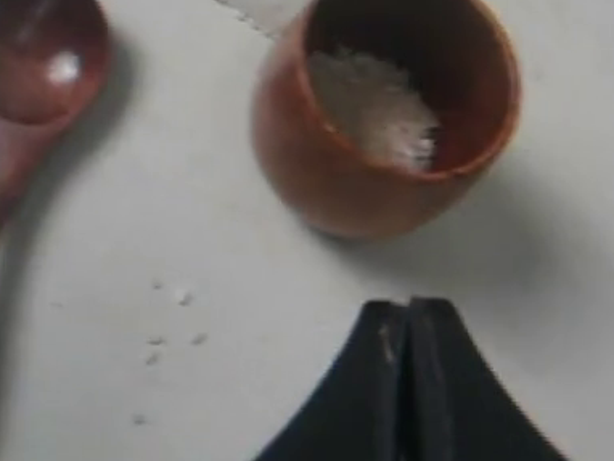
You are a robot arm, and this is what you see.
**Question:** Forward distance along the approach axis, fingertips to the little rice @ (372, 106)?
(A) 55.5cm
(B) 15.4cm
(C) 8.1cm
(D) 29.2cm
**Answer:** B

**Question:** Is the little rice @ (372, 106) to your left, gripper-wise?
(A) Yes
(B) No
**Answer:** A

